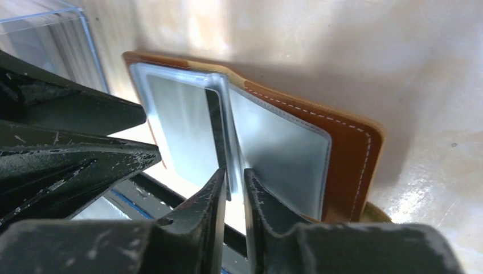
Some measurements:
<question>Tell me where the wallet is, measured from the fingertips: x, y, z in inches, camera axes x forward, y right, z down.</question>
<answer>(-1.6, 1.3, -0.7)</answer>
